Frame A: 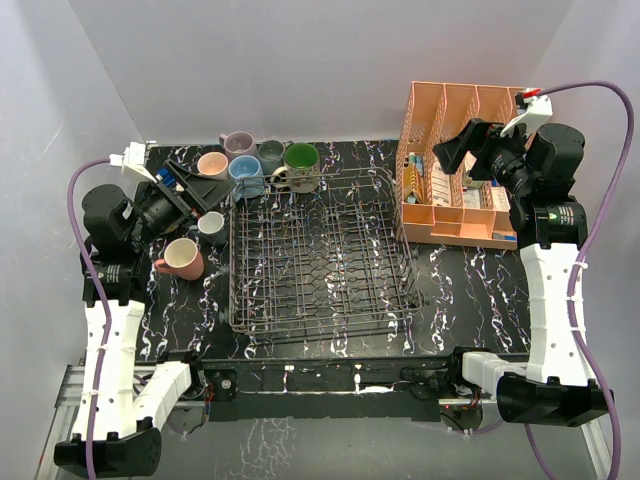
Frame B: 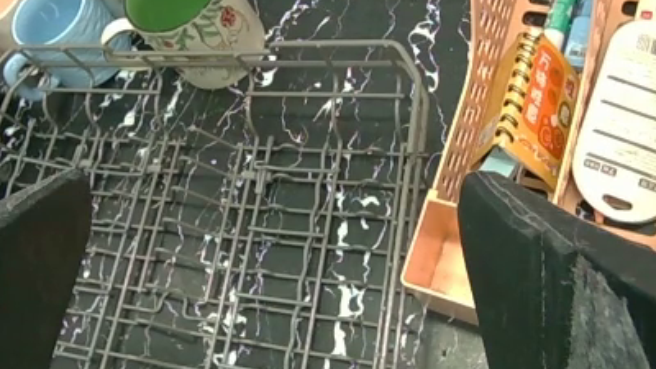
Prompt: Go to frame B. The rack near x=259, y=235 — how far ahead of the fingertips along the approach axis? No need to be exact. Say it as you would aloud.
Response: twenty centimetres

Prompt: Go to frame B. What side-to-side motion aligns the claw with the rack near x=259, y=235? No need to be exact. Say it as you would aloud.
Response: left by three centimetres

